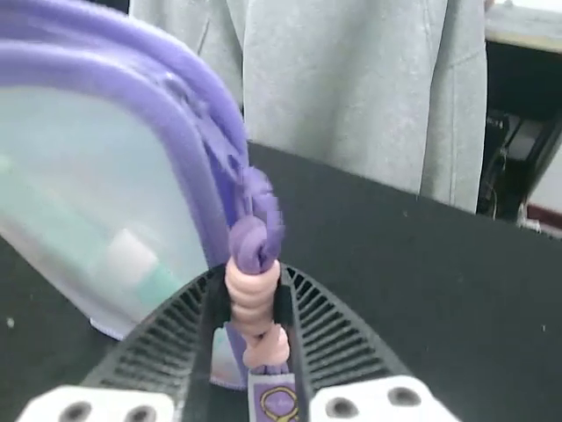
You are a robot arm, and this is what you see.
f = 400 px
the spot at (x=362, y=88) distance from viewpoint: 50.9 centimetres
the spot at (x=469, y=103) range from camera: 49.3 centimetres
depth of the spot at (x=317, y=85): 52.3 centimetres
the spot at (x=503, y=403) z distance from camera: 23.0 centimetres
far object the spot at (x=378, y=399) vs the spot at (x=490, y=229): the spot at (x=490, y=229)
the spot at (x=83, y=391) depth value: 7.5 centimetres
